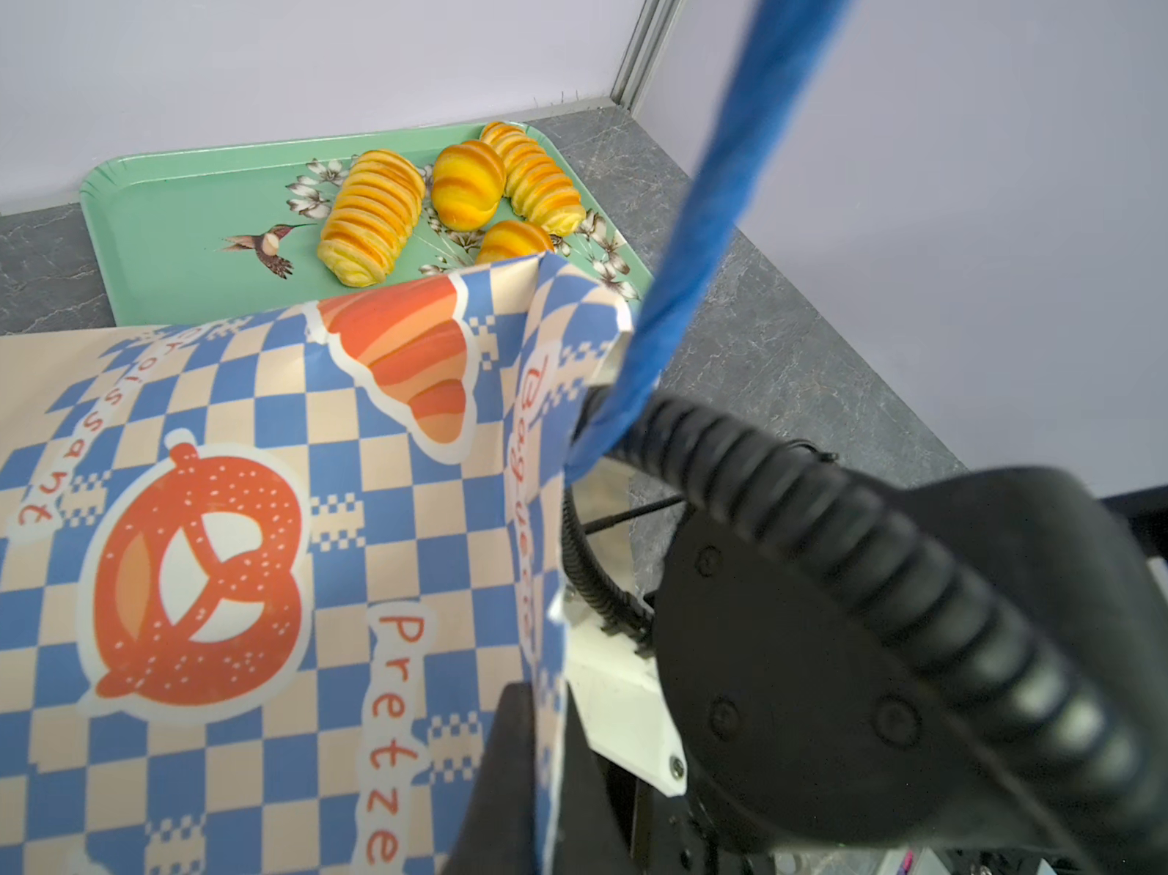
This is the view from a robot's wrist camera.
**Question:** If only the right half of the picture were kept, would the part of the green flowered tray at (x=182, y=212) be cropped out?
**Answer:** Yes

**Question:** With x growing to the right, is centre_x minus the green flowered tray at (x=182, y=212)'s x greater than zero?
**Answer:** Yes

